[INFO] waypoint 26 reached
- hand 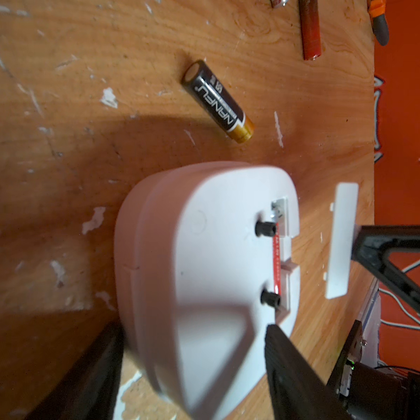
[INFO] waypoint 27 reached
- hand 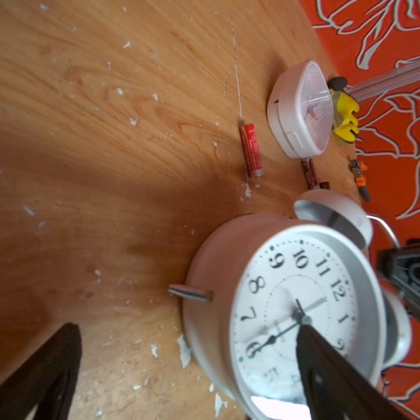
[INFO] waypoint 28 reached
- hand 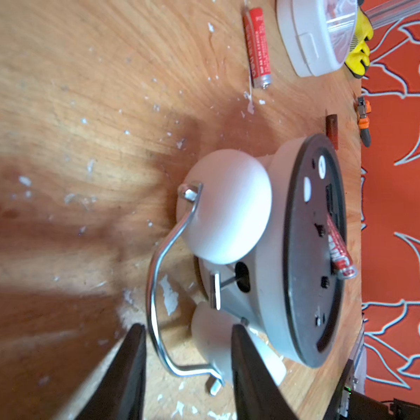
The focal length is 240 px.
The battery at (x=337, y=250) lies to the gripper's right.
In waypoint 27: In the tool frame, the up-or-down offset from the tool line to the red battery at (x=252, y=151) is 27mm up.
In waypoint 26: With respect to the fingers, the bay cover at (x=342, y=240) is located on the right.
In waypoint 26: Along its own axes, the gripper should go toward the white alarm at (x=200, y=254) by 2mm right and 39mm up.
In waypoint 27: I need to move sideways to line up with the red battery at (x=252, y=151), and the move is 56mm right.
